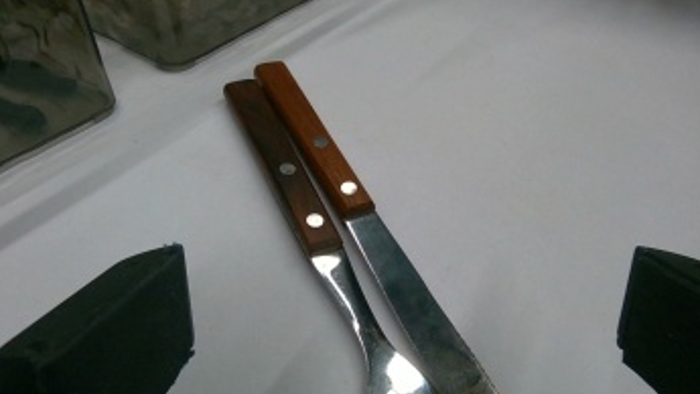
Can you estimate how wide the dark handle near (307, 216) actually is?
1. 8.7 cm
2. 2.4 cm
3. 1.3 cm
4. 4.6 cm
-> 3.
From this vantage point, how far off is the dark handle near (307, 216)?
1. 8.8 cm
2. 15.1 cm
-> 2.
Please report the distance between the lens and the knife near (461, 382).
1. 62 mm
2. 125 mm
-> 2.
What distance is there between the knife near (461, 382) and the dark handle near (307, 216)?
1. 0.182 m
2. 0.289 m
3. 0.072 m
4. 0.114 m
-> 3.
